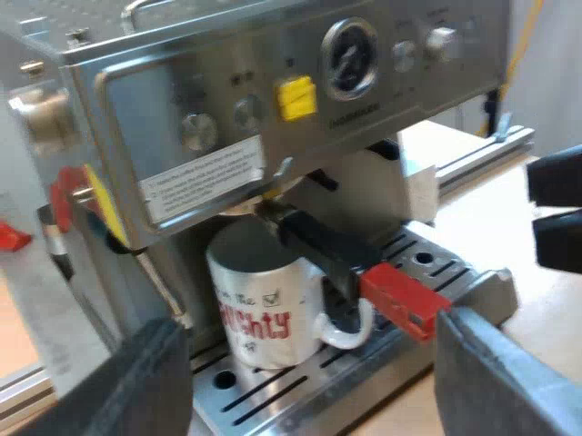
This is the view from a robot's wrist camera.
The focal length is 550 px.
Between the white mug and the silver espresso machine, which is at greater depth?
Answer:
white mug
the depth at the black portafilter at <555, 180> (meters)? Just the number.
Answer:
0.269
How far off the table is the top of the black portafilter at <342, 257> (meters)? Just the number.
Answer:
0.177
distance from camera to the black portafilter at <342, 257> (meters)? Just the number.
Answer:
0.300
